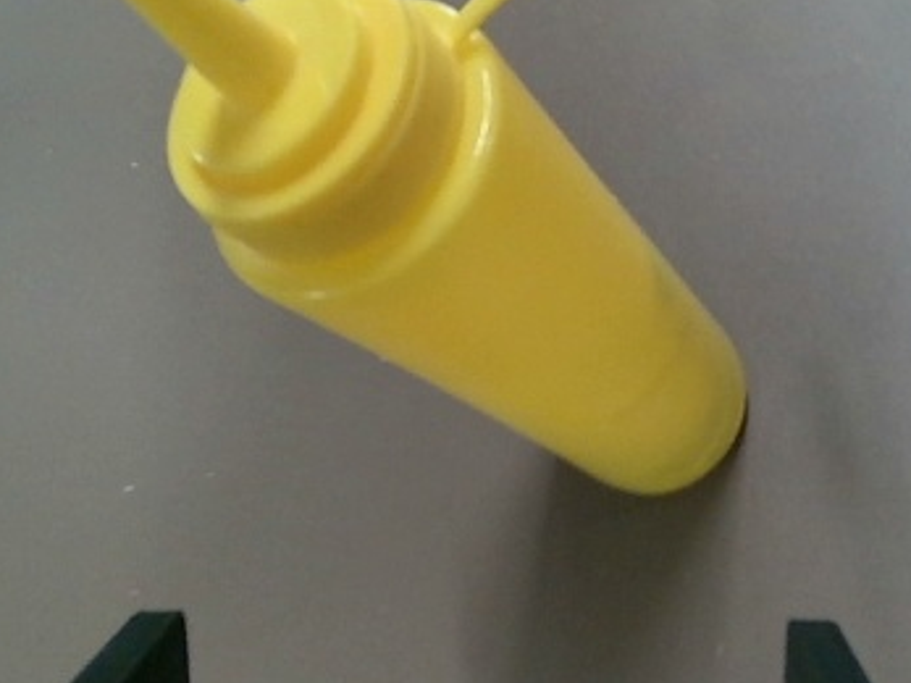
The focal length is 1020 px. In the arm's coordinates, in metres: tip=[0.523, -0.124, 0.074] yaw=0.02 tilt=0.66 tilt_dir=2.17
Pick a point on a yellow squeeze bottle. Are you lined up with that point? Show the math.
Yellow squeeze bottle: pixel (379, 177)
Going straight down, the gripper lands at: (648, 664)
Gap right in the picture ≈ 0.018 m (measured in the arm's xy plane; from this camera angle, the point appears left of the landing spot)
Gap up in the picture ≈ 0.048 m
Picture right, in the arm's axes = (cos(yaw), sin(yaw)) = (cos(0.02), sin(0.02)) = (1.000, 0.020)
Picture up, in the arm's axes = (-sin(yaw), cos(yaw)) = (-0.020, 1.000)
Move = gap right · picture right + gap up · picture up = 0.018 · (1.000, 0.020) + 0.048 · (-0.020, 1.000) = (0.017, 0.048) m
Goal = tip + move = (0.523, -0.124) + (0.017, 0.048) = (0.540, -0.076) m
Length of the move = √(0.017² + 0.048²) = 0.051 m
Lined up (within 0.02 m)? 0.051 ≥ 0.02, so no
